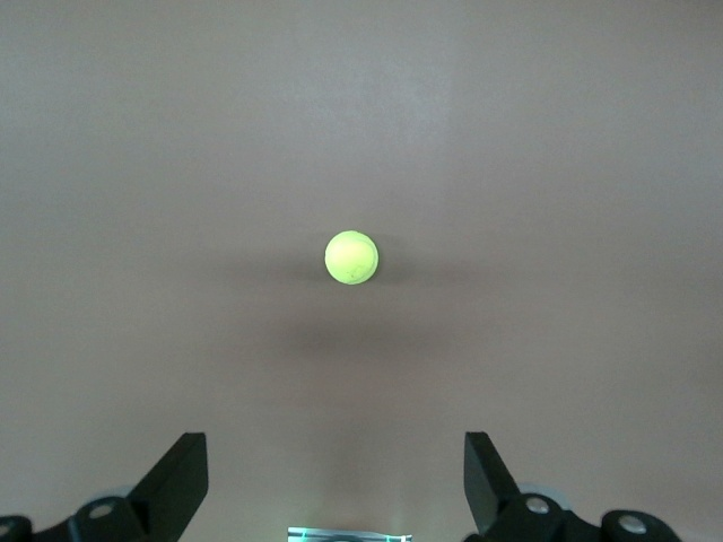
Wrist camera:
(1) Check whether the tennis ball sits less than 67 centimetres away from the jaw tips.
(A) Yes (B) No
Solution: A
